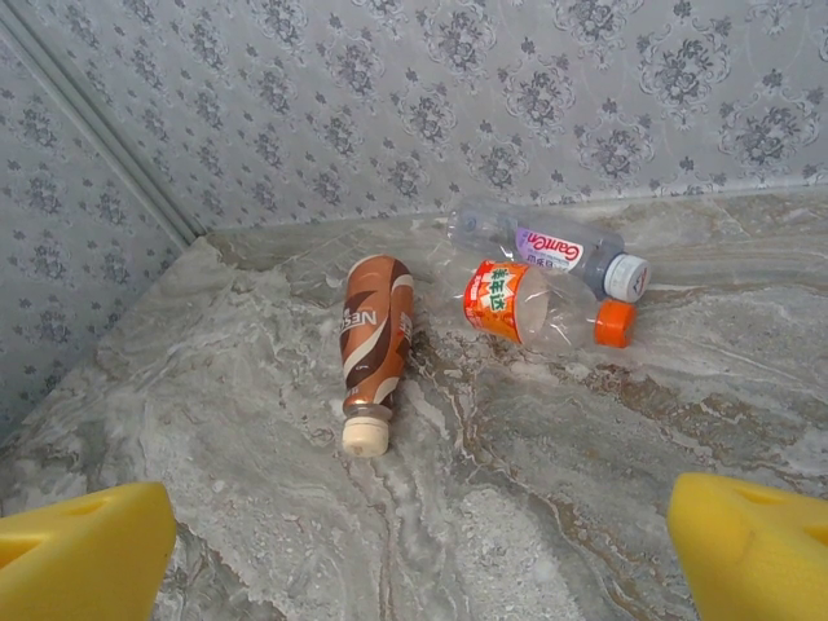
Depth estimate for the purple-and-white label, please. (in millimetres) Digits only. 379
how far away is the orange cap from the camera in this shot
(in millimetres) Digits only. 322
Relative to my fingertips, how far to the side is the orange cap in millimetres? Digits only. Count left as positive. -128
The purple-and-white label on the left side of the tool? No
